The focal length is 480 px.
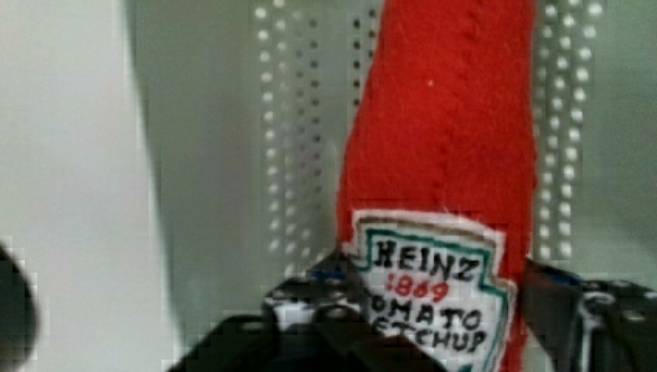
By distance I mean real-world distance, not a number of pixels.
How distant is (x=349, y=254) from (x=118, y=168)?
3.90 inches

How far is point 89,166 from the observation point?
18.3 centimetres

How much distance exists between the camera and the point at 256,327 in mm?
103

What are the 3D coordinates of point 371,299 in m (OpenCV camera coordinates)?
(0.010, 0.035, 0.140)

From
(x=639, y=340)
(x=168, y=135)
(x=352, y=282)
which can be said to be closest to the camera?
(x=639, y=340)

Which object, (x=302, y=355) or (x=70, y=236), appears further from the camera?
(x=70, y=236)

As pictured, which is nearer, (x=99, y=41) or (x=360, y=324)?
(x=360, y=324)

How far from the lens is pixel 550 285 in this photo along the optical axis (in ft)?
0.44

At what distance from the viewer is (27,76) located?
0.18 m

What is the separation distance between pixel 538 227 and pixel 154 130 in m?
0.16

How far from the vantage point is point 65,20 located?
17.9cm

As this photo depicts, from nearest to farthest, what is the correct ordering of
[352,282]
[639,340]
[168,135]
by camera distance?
[639,340]
[352,282]
[168,135]

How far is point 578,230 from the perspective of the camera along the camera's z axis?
191mm

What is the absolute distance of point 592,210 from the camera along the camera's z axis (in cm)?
18.9

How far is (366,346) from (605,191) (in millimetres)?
141

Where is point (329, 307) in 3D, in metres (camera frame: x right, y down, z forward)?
(-0.002, 0.030, 0.113)

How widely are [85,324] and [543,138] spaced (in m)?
0.19

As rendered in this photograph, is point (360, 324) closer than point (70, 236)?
Yes

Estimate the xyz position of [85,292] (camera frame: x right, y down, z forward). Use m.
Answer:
(-0.098, 0.044, 0.188)

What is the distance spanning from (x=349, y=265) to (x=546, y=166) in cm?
9.7

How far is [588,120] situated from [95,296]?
20.2 centimetres

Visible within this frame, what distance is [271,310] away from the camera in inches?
4.43

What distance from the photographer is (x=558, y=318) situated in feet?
0.43
